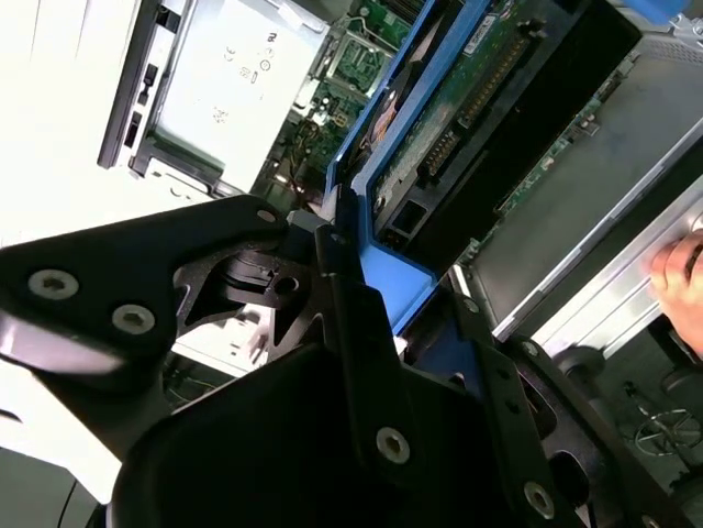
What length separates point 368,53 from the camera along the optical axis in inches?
15.62

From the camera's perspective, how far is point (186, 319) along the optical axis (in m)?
0.096

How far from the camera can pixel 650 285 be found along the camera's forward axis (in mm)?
537

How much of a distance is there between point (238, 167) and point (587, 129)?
335mm

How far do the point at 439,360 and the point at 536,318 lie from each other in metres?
0.273

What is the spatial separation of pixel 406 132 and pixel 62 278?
4.53 inches

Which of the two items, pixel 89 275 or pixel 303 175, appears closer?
pixel 89 275

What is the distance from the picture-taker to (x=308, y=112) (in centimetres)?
42.7

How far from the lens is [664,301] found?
51.5 centimetres

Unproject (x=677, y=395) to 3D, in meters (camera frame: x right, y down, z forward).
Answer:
(0.605, 0.247, 0.794)

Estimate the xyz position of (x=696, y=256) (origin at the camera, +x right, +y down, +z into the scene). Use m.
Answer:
(0.387, -0.006, 0.480)

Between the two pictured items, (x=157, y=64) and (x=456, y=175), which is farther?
(x=157, y=64)

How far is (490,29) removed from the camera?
0.401ft

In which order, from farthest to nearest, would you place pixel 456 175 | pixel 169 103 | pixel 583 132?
pixel 583 132, pixel 169 103, pixel 456 175

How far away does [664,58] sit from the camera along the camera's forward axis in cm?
36.3

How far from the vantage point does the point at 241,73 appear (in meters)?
0.278

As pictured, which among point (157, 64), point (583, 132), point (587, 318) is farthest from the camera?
point (587, 318)

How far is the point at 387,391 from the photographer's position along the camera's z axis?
0.075m

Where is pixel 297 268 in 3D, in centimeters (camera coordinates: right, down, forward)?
(-1.3, 0.2, 11.0)

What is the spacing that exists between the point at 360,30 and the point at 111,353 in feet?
1.284

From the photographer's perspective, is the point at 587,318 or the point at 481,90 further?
the point at 587,318

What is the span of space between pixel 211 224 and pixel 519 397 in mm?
76

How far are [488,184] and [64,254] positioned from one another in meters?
0.104
